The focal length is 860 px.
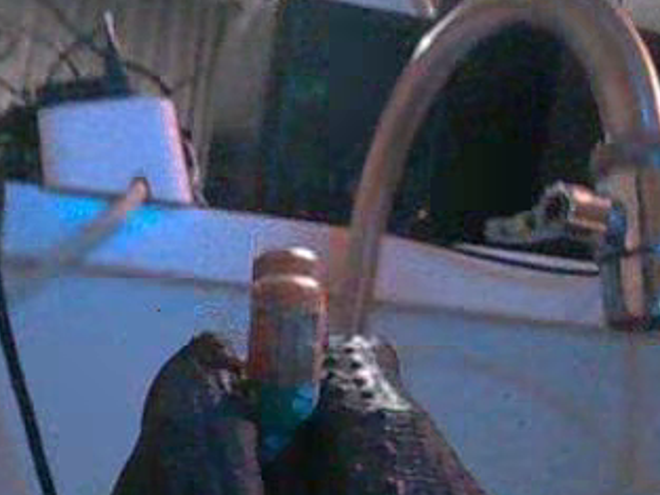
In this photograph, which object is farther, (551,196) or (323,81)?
(323,81)

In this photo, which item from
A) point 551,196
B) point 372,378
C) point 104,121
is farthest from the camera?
point 104,121

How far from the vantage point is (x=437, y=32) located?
0.38 meters

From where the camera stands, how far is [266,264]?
0.09m

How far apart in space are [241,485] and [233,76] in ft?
1.79

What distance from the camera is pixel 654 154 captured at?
10.39 inches

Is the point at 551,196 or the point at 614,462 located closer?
the point at 551,196

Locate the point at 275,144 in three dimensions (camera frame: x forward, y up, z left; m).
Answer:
(0.521, 0.062, 0.034)

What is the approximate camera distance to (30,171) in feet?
1.25

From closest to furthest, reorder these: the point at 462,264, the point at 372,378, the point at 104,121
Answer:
the point at 372,378
the point at 104,121
the point at 462,264

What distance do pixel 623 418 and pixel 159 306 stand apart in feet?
0.96

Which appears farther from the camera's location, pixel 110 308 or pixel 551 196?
pixel 110 308

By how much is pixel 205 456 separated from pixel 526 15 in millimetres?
300

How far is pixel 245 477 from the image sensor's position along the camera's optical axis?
0.07 meters

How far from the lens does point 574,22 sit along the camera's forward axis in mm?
312

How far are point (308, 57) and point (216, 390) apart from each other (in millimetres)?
463

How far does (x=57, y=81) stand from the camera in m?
0.39

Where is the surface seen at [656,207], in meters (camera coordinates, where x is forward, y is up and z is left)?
(0.261, 0.011, -0.091)

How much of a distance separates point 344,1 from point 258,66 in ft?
0.21

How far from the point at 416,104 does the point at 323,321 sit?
0.32 meters

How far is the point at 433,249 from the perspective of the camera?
1.537ft

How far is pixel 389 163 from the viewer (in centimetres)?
40.0

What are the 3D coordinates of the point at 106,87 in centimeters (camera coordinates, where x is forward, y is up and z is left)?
(38.2, 7.2, 10.1)
